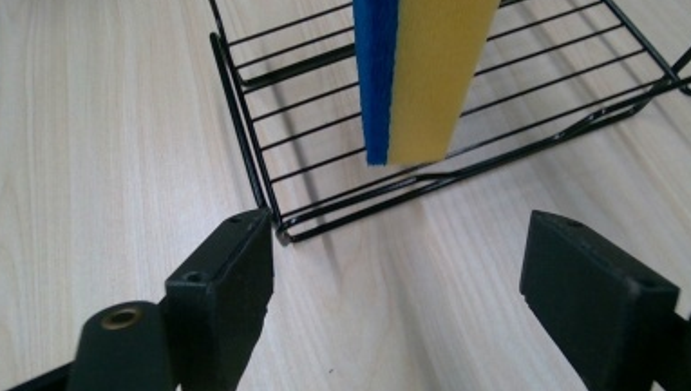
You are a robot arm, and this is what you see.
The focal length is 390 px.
Query: What distance separates the rack located at <266, 122> from the camera? Write "null" for anything that's not in the picture.
Result: 23.2 centimetres.
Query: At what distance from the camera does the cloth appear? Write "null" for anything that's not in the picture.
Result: null
Query: Any sponge in view? (Y/N)
Result: Y.
